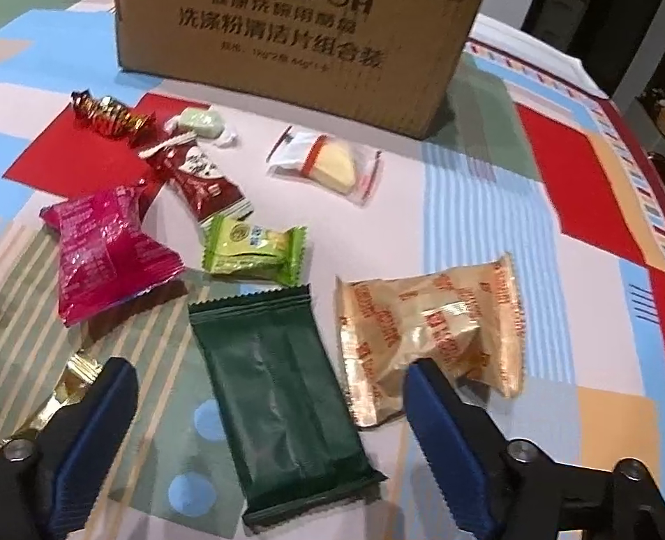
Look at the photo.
| point (559,337) behind point (292,491) (depth) | 8 cm |
| point (550,72) behind point (284,259) (depth) | 30 cm |
| point (183,9) behind point (204,298) (depth) | 4 cm |
| point (539,141) z distance from camera | 35 cm |
| distance from point (292,491) to point (550,72) | 58 cm |
| 3D dist point (539,141) to point (284,259) | 28 cm |
